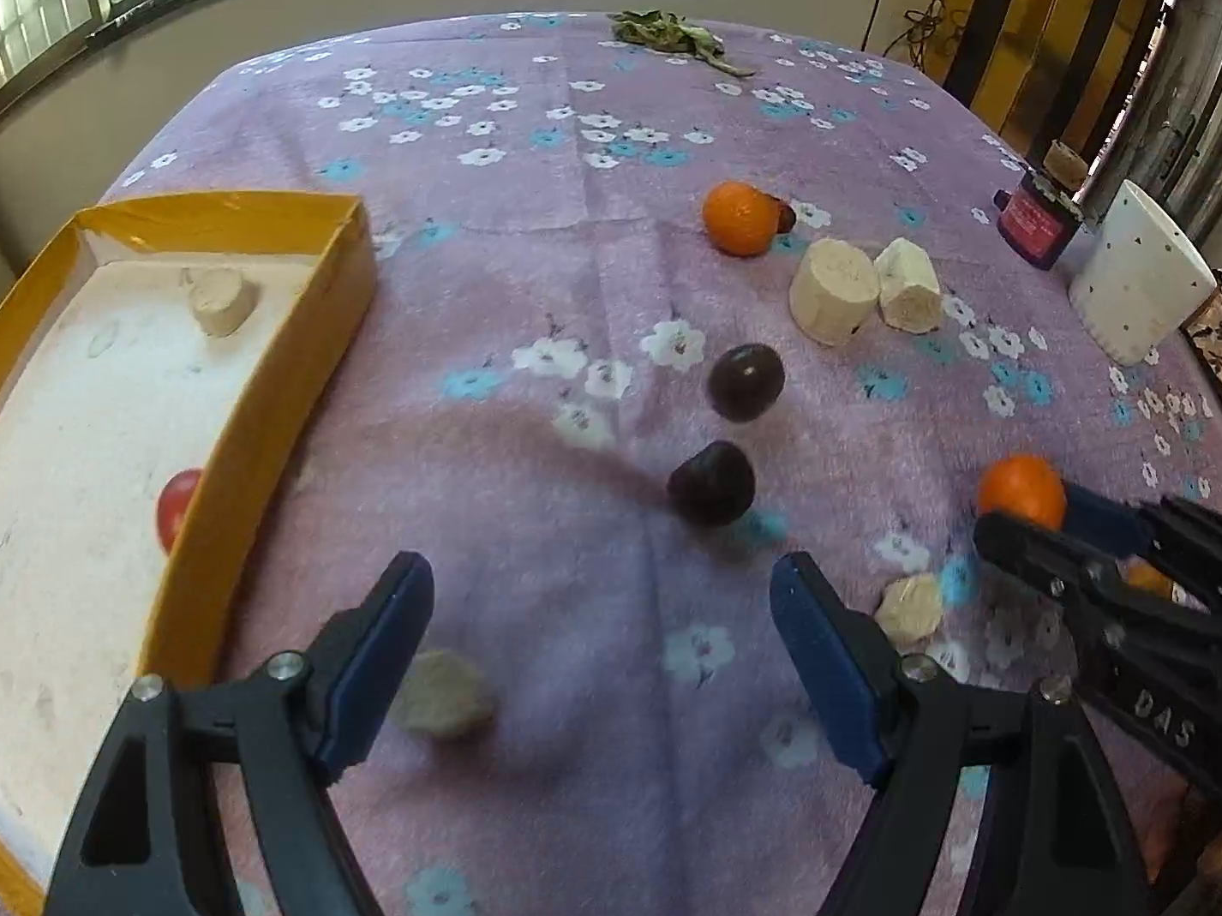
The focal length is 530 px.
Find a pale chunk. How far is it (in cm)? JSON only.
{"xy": [909, 289], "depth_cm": 19.9}
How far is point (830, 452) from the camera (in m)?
0.18
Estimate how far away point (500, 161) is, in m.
0.27
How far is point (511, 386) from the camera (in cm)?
17.9
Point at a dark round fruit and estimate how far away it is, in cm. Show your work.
Position in the image: (747, 374)
Edge pixels: (716, 411), (775, 351)
Apparent size = sqrt((775 - 716)**2 + (411 - 351)**2) = 84 px
Real size ~ 2.9 cm
Distance from the camera = focal length * real size / apparent size = 530 * 2.9 / 84 = 18.3 cm
